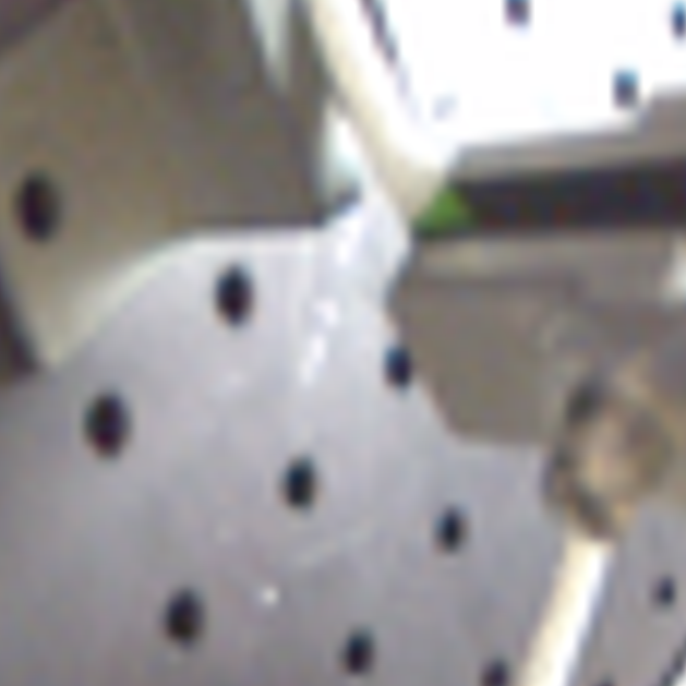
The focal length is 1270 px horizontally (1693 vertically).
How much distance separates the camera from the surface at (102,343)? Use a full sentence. The camera sees the surface at (102,343) at a depth of 166 mm.
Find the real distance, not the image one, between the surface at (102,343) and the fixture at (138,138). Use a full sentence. The Euclidean distance from the surface at (102,343) to the fixture at (138,138) measures 21 mm.
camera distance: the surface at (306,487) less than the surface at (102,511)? No.
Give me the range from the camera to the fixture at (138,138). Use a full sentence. In this image, the depth of the fixture at (138,138) is roughly 164 mm.
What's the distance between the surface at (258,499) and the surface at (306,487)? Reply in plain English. Straight-line distance, the surface at (258,499) to the surface at (306,487): 11 mm.
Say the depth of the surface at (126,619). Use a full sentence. The estimated depth of the surface at (126,619) from the camera is 171 mm.
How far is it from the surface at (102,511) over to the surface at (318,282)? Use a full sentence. The straight-line distance between the surface at (102,511) and the surface at (318,282) is 44 mm.
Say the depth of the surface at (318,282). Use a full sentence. The distance from the camera to the surface at (318,282) is 191 mm.
